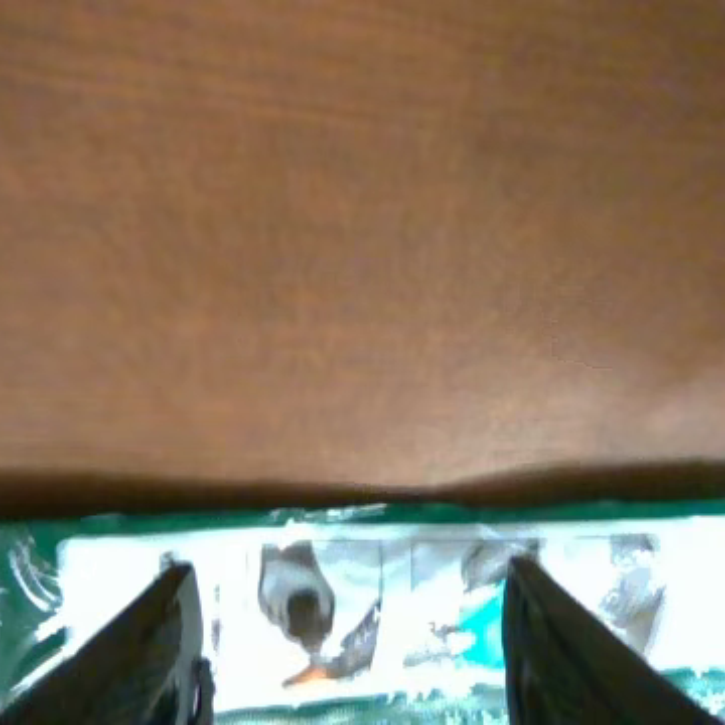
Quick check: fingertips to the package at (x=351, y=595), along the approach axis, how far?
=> 2.7 inches
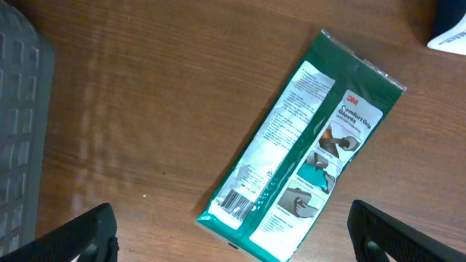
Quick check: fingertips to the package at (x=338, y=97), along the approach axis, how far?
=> 9.4 inches
